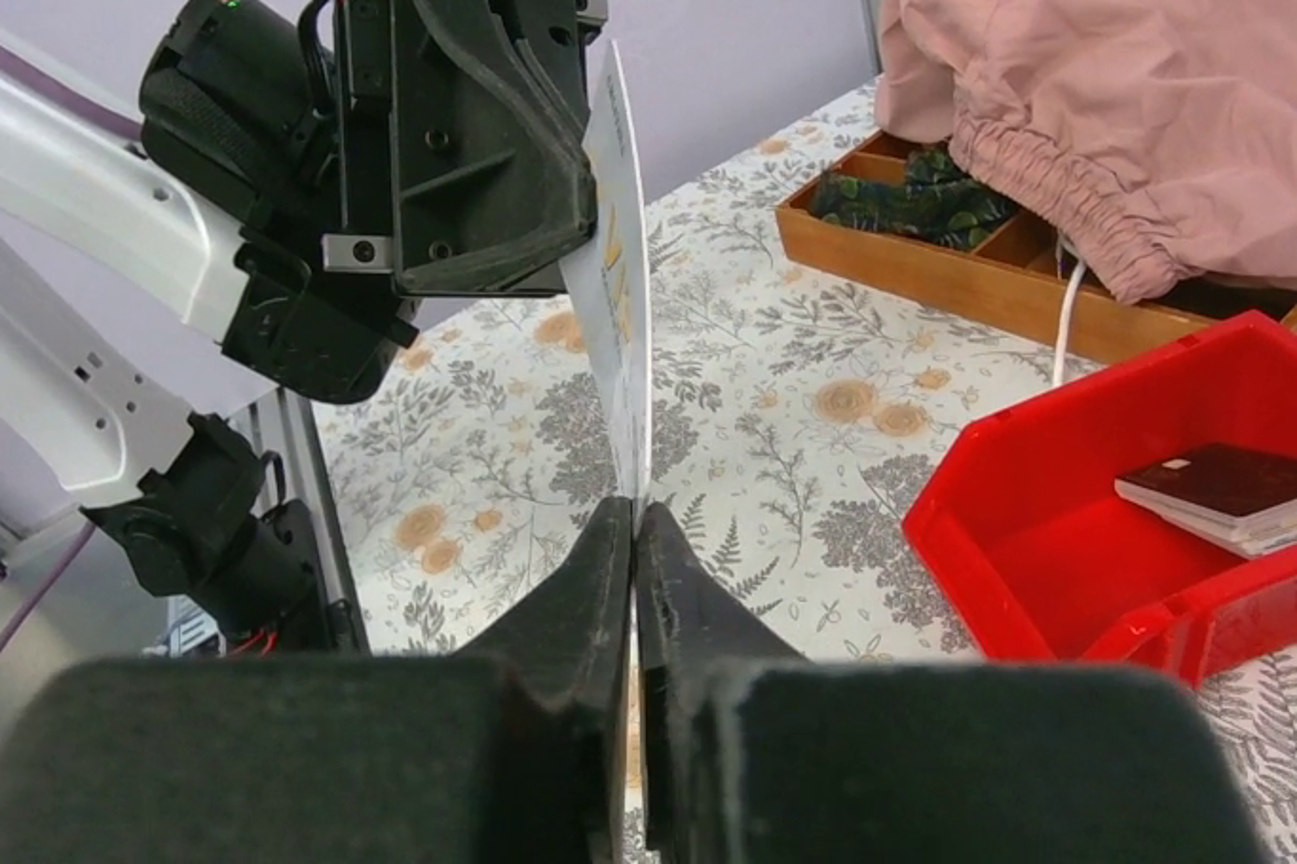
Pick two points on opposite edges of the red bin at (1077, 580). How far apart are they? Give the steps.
True span ≈ 13.0 cm
Edges: (1125, 363), (1243, 662)
Span in the image = sqrt((1243 - 1125)^2 + (662 - 363)^2) = 321 px
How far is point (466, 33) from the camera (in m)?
0.197
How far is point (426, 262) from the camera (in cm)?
21.6
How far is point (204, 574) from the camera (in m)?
0.491
